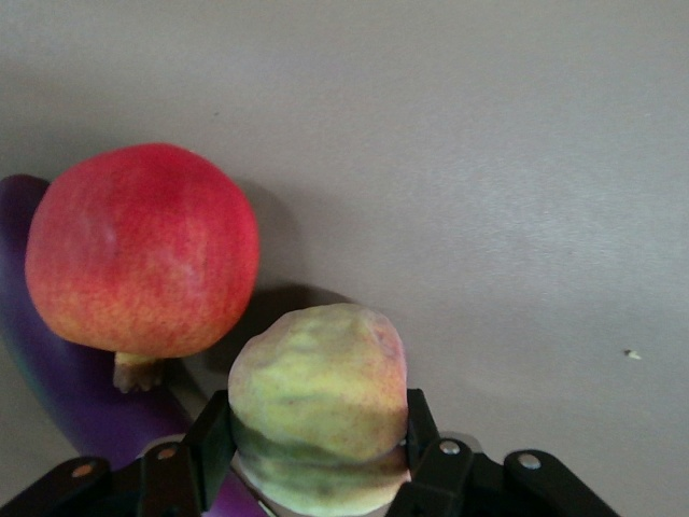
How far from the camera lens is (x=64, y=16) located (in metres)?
0.176

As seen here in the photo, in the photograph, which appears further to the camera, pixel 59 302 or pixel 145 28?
pixel 145 28

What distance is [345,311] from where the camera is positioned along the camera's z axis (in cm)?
14.8

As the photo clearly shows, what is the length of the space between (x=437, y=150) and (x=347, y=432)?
4.72 inches

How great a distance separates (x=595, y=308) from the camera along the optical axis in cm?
18.7

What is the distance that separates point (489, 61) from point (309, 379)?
0.148 metres

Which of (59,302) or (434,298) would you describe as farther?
(434,298)

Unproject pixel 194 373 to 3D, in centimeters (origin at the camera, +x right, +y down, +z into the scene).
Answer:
(-7.1, 5.3, 19.4)

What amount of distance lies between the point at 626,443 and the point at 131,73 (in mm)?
280

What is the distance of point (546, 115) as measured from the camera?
0.177 metres

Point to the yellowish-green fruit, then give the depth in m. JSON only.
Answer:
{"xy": [320, 404], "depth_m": 0.126}

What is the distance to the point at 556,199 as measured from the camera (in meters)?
0.181

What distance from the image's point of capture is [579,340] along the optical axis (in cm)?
18.9

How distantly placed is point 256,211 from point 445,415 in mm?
127

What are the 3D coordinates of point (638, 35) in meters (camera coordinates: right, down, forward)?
(0.122, -0.094, 0.173)

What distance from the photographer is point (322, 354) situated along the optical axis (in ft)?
0.433

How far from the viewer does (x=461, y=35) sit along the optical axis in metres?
0.174

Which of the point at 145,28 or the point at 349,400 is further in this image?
the point at 145,28
